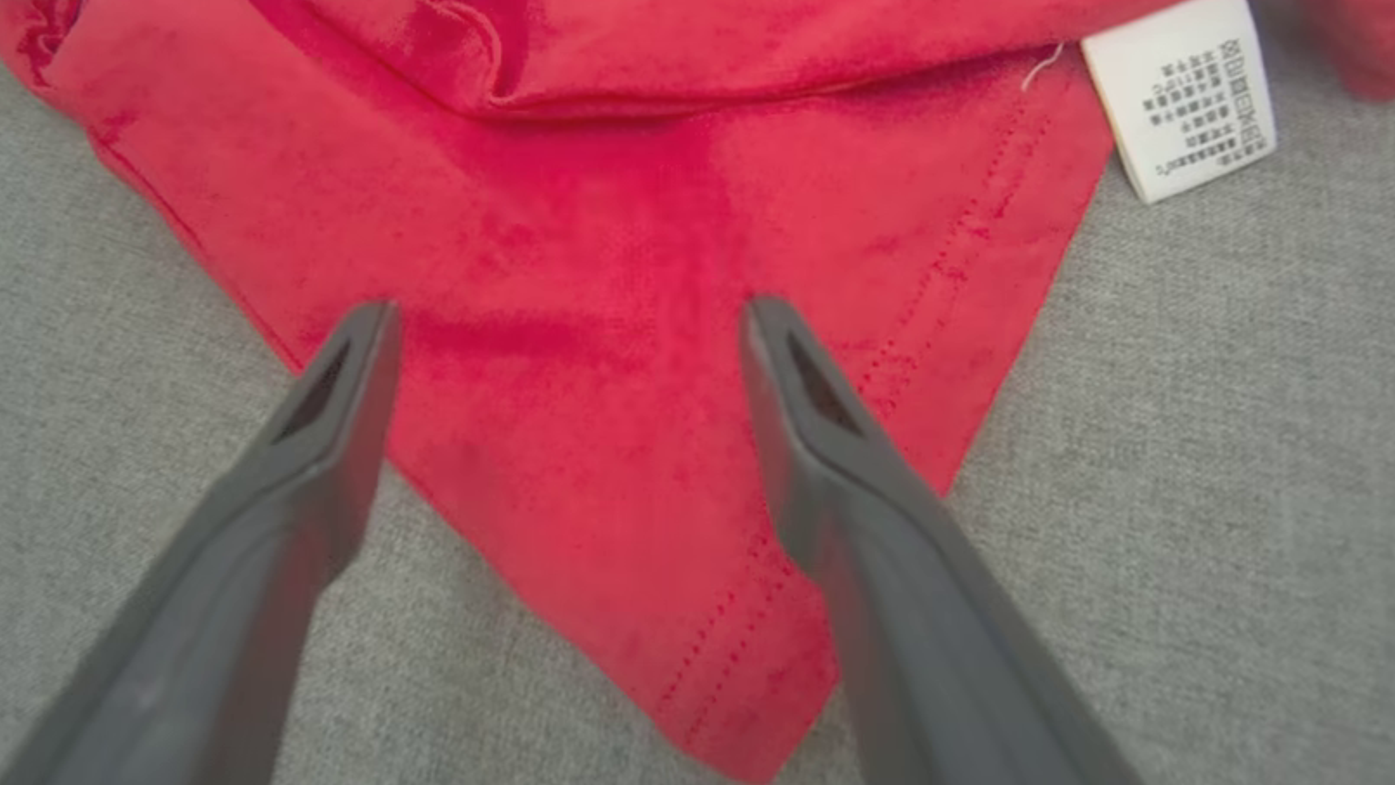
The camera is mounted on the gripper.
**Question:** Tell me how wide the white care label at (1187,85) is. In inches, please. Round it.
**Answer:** 1 in.

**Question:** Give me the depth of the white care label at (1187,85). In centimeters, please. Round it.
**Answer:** 14 cm.

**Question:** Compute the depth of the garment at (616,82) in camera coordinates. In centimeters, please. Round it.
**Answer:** 16 cm.

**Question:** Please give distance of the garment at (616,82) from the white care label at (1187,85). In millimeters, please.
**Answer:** 101 mm.

